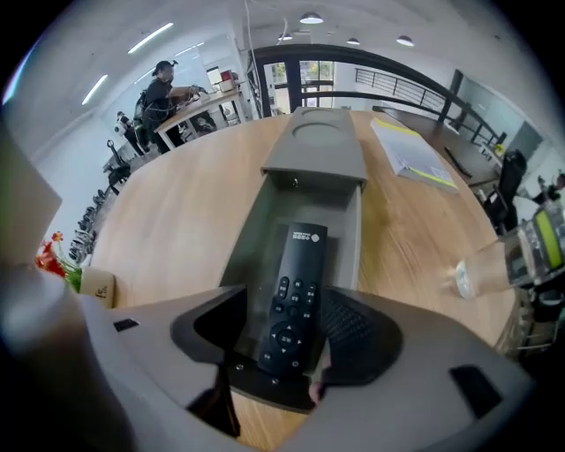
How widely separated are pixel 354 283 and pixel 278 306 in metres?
0.064

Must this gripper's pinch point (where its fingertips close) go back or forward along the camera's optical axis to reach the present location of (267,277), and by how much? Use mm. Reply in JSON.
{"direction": "forward", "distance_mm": 32}

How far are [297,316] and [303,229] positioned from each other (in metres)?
0.076

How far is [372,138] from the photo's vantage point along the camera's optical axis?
27.8 cm

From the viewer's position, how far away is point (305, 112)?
0.744 feet

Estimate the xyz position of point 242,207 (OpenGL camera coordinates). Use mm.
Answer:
(-64, 24, -201)

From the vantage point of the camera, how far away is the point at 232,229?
18.4cm

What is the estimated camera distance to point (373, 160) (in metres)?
0.231

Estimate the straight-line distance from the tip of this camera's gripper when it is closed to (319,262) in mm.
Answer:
43

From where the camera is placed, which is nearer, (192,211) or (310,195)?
(310,195)

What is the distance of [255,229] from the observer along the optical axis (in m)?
0.144

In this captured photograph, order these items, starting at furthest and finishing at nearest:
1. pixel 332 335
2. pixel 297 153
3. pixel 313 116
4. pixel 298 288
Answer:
pixel 313 116, pixel 297 153, pixel 298 288, pixel 332 335

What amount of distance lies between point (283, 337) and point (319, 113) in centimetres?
34.8

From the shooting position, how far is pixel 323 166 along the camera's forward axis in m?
0.133

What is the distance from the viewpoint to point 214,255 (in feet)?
0.545

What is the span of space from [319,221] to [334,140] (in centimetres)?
11.5

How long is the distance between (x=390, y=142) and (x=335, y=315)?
0.391m

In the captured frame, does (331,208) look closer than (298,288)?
No

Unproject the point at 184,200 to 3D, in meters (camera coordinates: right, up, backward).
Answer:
(-0.197, 0.045, -0.229)

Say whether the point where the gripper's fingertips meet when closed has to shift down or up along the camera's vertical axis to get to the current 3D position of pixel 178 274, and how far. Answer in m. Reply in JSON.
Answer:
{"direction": "down", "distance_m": 0.022}

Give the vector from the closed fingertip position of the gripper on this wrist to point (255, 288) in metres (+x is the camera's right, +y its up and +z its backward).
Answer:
(-0.023, -0.018, -0.028)

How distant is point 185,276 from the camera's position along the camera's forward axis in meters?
0.154

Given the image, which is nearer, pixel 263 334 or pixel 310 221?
pixel 263 334

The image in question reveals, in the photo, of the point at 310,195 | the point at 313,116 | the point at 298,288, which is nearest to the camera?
the point at 298,288

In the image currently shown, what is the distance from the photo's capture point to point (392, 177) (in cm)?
20.5

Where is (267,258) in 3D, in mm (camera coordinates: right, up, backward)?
(-19, -40, -149)

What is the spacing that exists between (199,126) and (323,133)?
3.365 m
